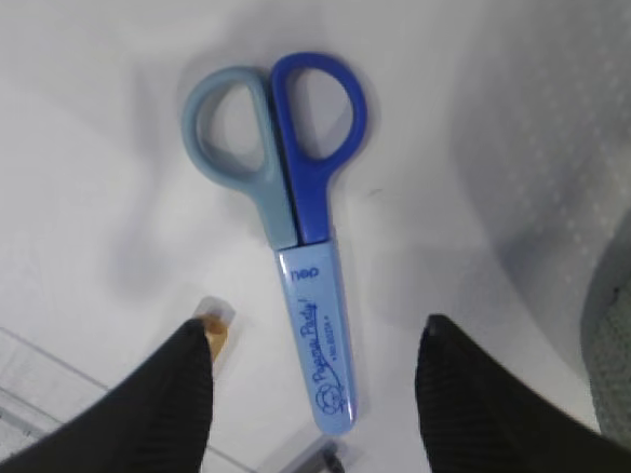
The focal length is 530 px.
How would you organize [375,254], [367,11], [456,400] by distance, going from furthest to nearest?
[375,254]
[367,11]
[456,400]

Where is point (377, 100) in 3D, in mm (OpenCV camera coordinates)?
(18, -39, 153)

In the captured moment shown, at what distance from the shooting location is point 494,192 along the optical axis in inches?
6.34

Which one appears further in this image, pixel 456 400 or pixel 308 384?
pixel 308 384

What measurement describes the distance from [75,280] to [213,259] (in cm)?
4.4

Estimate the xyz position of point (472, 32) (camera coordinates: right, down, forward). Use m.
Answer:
(0.044, -0.057, 0.147)

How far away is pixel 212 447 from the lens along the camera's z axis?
0.19 metres

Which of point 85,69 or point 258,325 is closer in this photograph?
point 85,69

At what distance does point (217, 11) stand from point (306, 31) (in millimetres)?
25

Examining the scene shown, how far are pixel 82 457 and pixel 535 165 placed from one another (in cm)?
14.0

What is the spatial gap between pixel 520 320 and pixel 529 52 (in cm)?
8.3

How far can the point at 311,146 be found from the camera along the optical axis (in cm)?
15.6

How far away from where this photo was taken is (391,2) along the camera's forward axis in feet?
0.47

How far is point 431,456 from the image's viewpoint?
111 millimetres

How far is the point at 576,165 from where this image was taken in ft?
0.52

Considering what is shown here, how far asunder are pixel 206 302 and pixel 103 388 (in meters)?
0.05

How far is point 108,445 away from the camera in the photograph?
0.07 meters

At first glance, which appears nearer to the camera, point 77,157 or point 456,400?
point 456,400

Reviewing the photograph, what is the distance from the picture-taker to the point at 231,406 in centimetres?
18.3

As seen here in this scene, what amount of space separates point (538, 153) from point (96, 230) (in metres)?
0.14

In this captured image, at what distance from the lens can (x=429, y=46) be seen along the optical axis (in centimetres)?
14.8

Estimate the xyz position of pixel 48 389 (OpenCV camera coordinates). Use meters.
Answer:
(-0.088, 0.050, 0.177)

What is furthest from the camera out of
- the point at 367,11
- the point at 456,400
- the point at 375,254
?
the point at 375,254
